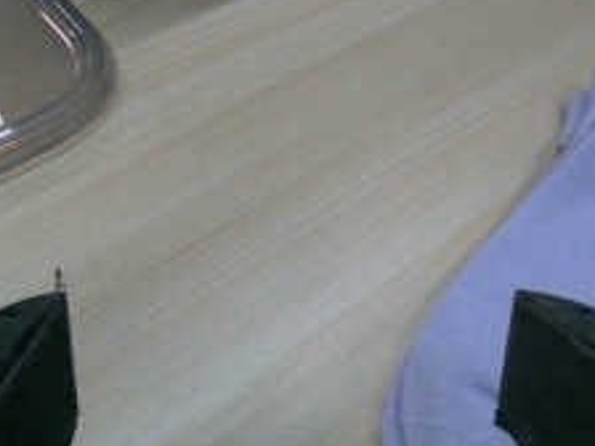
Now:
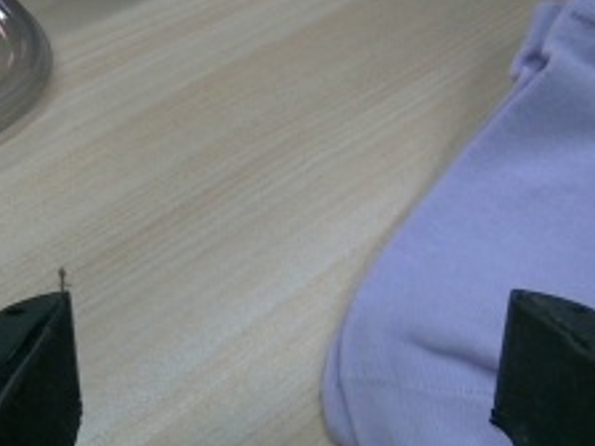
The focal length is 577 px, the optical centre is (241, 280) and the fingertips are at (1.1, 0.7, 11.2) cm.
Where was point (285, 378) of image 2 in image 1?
[348, 387]
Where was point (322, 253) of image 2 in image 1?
[385, 262]
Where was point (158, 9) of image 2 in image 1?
[217, 21]
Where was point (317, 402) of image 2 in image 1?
[380, 413]
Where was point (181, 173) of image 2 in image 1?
[243, 182]
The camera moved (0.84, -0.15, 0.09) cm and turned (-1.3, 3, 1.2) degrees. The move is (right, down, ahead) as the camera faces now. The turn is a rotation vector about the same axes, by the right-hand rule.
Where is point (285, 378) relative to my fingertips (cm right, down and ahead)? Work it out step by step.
In image 1: (348, 387)
Lens distortion: small
Without the rotation = (348, 387) rotated by (1.3, -3, -1.2) degrees = (319, 371)
Shift in x = 319 - 285 = 34 px
Pixels from centre = 319 - 241 = 78 px
Depth = (focal length * move right - pixels from centre * move ahead) / shift = (577 * 0.84 - 78 * 0.09) / 34 = (484.68 - 7.02) / 34 = 477.66 / 34 = 14.0 cm
Right of the camera = (x - centre x) * depth / focal length = (285 - 241) * 14.0 / 577 = 1.1 cm
Down from the camera = (y - centre y) * depth / focal length = (378 - 280) * 14.0 / 577 = 2.4 cm
Offset = (right, down, depth) - fingertips = (1.1, 2.4, 14.0) - (1.1, 0.7, 11.2) = (0.0, 1.7, 2.8) cm
Between the fingers? no
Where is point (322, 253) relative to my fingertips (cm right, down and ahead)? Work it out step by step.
In image 1: (385, 262)
Lens distortion: small
Without the rotation = (385, 262) rotated by (1.3, -3, -1.2) degrees = (353, 246)
Shift in x = 353 - 322 = 31 px
Pixels from centre = 353 - 241 = 112 px
Depth = (focal length * move right - pixels from centre * move ahead) / shift = (577 * 0.84 - 112 * 0.09) / 31 = (484.68 - 10.08) / 31 = 474.6 / 31 = 15.3 cm
Right of the camera = (x - centre x) * depth / focal length = (322 - 241) * 15.3 / 577 = 2.1 cm
Down from the camera = (y - centre y) * depth / focal length = (253 - 280) * 15.3 / 577 = -0.7 cm
Offset = (right, down, depth) - fingertips = (2.1, -0.7, 15.3) - (1.1, 0.7, 11.2) = (1.0, -1.4, 4.1) cm
Between the fingers? no
